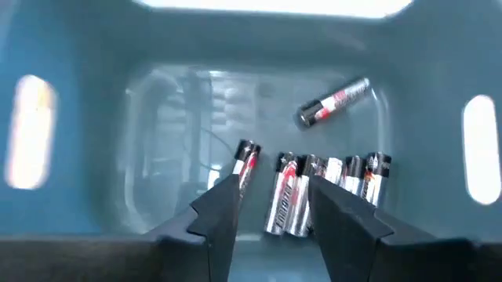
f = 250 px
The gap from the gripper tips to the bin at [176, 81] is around 10.6cm.
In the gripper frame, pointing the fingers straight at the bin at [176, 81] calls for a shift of 6.2cm to the left and 3.7cm up.
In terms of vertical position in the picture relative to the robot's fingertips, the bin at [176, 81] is further up.
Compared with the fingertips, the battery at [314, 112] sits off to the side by 2.9cm to the right.
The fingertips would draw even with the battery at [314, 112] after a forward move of 6.3cm.
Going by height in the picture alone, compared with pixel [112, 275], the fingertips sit higher.
